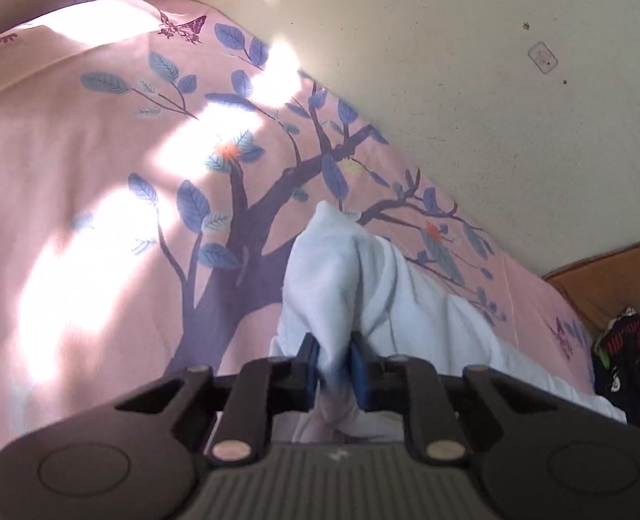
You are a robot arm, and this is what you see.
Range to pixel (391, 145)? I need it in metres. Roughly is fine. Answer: 0.40 metres
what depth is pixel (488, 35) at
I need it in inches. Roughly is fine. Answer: 11 inches
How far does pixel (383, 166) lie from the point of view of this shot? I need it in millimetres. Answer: 376 millimetres
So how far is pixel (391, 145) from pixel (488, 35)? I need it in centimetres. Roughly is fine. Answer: 17 centimetres
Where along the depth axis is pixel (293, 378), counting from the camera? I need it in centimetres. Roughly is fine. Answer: 10 centimetres
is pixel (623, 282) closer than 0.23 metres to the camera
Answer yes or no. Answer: no
